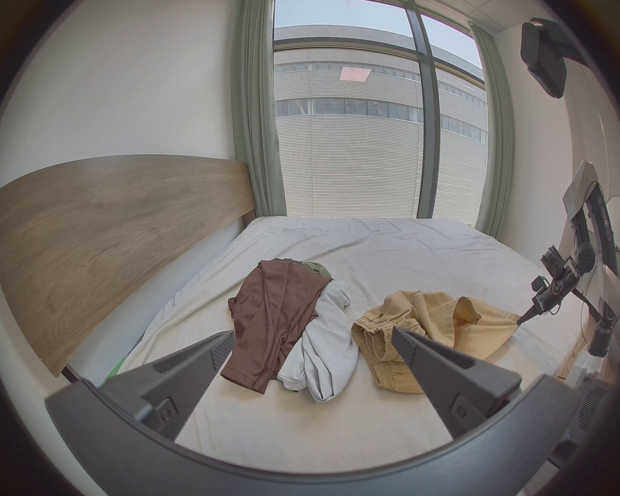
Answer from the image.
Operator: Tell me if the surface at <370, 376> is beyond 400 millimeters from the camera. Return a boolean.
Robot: false
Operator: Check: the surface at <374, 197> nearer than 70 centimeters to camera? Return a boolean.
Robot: false
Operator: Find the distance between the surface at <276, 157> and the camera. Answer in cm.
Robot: 119.4
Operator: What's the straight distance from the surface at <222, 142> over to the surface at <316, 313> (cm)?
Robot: 122.2
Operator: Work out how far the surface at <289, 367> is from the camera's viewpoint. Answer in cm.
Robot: 25.9
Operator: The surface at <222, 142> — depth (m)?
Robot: 0.956
